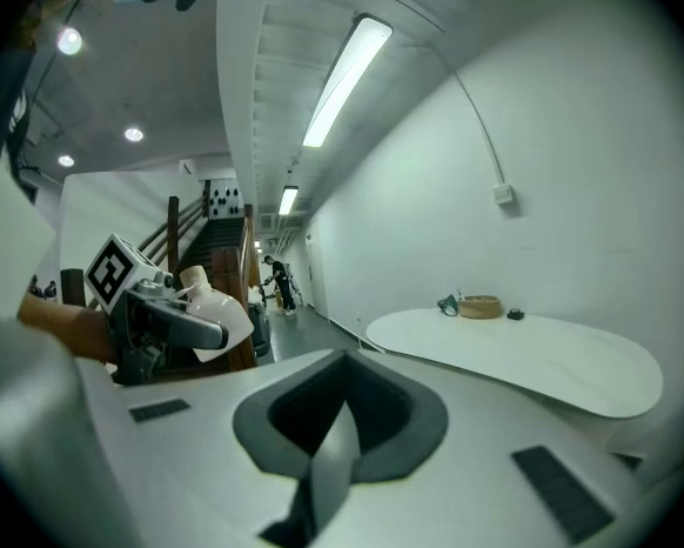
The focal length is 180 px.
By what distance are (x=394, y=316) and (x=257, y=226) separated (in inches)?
168.57

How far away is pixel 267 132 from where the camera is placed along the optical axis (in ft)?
4.931

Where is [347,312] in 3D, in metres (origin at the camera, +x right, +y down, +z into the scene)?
(0.078, 0.568, 2.609)

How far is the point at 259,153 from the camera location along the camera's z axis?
183.3 centimetres

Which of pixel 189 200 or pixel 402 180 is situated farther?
pixel 189 200

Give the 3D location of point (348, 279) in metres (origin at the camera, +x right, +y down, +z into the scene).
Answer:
(0.088, 0.073, 2.406)

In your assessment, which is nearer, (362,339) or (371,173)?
(371,173)

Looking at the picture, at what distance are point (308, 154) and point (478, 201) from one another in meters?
2.120

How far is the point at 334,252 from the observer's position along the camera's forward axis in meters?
2.743

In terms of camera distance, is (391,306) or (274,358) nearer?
(391,306)

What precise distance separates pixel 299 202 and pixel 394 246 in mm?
2919

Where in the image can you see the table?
(527,356)

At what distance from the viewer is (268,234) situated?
460.1 centimetres

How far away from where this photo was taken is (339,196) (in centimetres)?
233.4

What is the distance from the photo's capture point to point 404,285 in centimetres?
142.9

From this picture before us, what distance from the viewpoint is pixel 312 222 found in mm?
3694

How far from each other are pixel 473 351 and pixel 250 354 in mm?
1192

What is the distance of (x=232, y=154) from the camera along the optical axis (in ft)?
4.724
